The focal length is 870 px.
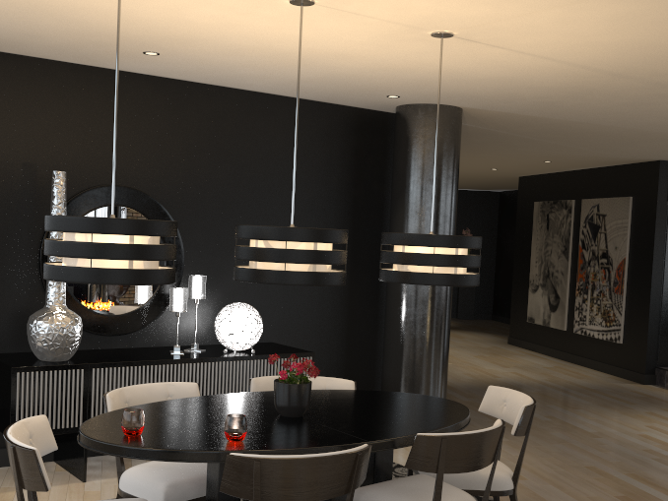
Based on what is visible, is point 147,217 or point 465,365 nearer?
point 147,217

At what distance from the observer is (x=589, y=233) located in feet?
39.3

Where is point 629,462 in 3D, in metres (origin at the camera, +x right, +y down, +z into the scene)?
(2.29, 1.64, 6.72)

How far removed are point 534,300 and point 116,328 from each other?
8622mm

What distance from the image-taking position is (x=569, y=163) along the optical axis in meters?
11.7

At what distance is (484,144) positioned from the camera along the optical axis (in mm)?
9773

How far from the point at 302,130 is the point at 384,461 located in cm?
335

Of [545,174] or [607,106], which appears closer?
[607,106]

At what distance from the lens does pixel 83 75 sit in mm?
5964

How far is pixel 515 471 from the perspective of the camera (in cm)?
469

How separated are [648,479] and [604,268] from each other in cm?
570

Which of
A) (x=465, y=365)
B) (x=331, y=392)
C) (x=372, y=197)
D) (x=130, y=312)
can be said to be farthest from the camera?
(x=465, y=365)

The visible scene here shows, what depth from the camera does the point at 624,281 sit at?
438 inches

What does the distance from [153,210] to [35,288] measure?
1.00m

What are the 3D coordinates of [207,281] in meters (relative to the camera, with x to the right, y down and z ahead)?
(-0.97, 0.24, 6.60)

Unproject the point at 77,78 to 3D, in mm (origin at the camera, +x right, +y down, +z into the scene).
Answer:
(-1749, -1172, 5943)

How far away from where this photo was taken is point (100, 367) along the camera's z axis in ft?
18.0

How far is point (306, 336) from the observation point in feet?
23.5

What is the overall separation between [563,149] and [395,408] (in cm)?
621

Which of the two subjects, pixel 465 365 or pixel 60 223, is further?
pixel 465 365

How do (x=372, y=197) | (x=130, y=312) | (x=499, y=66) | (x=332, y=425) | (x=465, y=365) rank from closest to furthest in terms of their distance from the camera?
(x=332, y=425)
(x=499, y=66)
(x=130, y=312)
(x=372, y=197)
(x=465, y=365)

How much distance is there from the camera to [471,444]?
12.6ft

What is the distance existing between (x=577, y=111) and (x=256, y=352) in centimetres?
325
